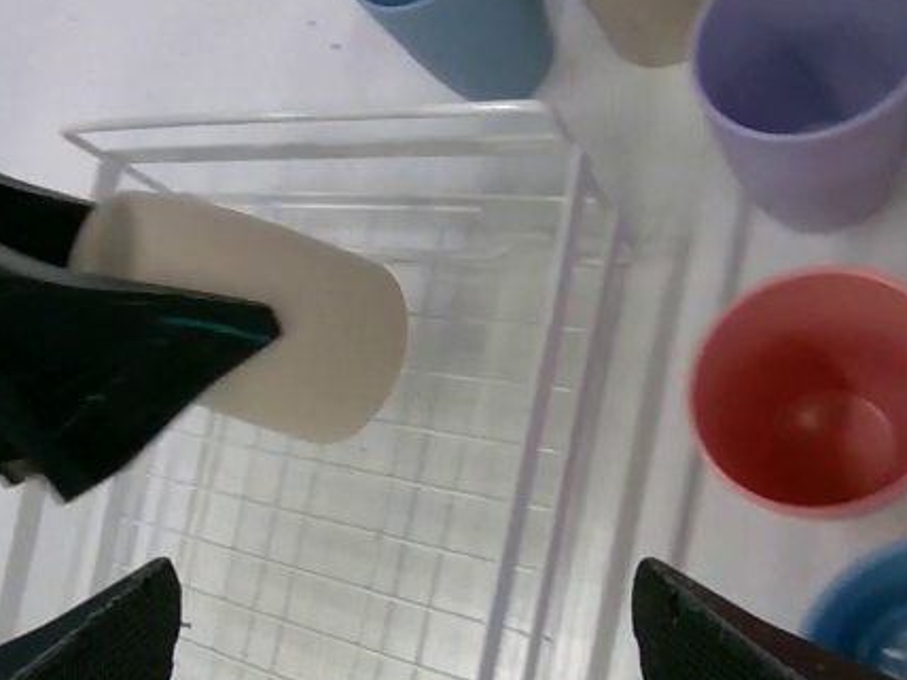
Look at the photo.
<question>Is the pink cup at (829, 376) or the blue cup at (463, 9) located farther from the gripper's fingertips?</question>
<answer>blue cup</answer>
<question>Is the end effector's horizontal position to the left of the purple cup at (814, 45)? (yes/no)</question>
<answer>Yes.</answer>
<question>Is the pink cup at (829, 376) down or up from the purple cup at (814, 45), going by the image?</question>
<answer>down</answer>
